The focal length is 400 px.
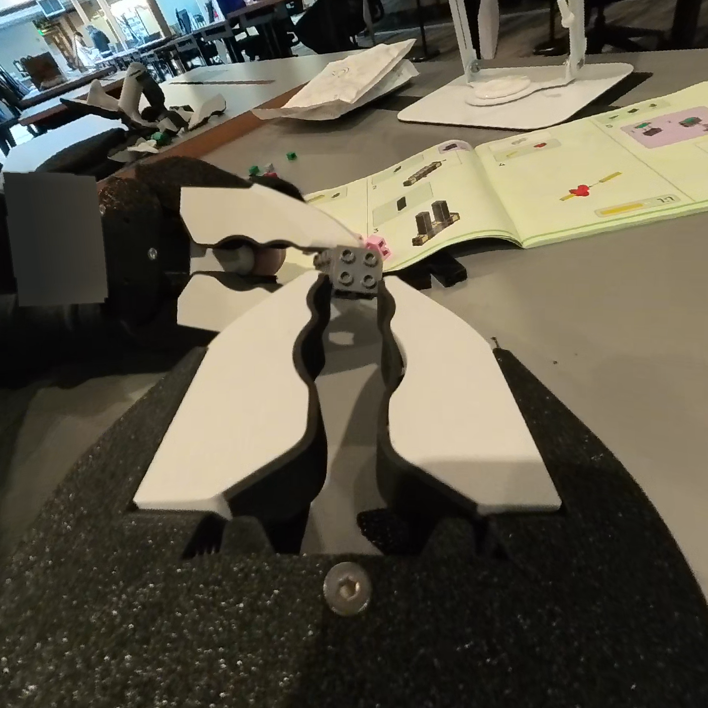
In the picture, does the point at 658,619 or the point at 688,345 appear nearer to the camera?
the point at 658,619

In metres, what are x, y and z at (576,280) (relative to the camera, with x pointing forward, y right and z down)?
(0.229, 0.127, -0.044)

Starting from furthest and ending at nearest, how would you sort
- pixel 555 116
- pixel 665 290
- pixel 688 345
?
pixel 555 116 > pixel 665 290 > pixel 688 345

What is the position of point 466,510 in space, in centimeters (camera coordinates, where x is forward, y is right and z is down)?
(6.6, 1.7, 2.4)

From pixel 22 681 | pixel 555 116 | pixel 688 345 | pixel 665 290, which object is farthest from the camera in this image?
pixel 555 116

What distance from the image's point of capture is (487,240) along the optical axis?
27.6 centimetres

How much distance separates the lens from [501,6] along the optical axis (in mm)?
3448

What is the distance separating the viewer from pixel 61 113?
7.169 ft

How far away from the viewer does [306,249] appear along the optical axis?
165 mm

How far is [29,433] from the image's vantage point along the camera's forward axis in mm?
281

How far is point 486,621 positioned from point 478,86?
0.574 m

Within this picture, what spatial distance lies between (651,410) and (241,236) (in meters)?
0.190

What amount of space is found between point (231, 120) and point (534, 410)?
0.742m

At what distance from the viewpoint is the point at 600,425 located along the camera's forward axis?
0.173 metres

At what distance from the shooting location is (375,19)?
3.142 meters

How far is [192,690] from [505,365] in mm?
75

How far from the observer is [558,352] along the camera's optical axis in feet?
0.661

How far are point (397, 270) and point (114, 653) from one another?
0.252m

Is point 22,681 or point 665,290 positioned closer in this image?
point 22,681

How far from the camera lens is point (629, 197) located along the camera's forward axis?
258 millimetres

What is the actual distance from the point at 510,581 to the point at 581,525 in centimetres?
1.8

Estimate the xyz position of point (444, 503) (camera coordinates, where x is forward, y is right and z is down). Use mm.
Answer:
(68, 15, 23)
